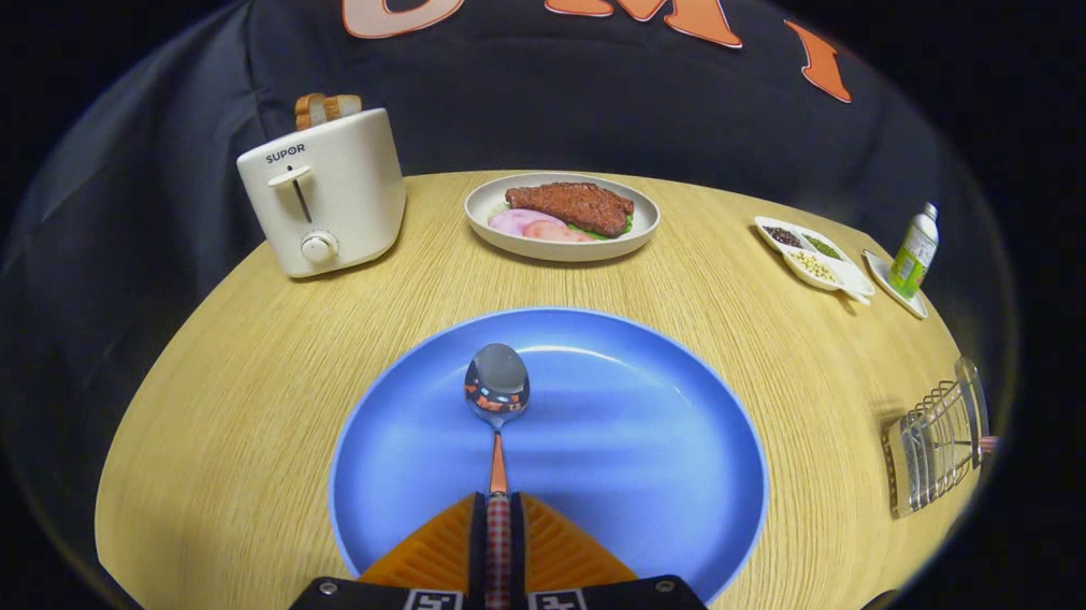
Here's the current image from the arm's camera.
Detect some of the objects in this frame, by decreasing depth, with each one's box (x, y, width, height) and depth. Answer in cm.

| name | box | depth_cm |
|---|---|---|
| white divided plate | [465, 172, 196, 90] | 36.0 |
| cooked meat | [505, 183, 129, 54] | 31.6 |
| white toaster | [236, 108, 170, 169] | 23.4 |
| blue plate | [330, 308, 438, 294] | 17.1 |

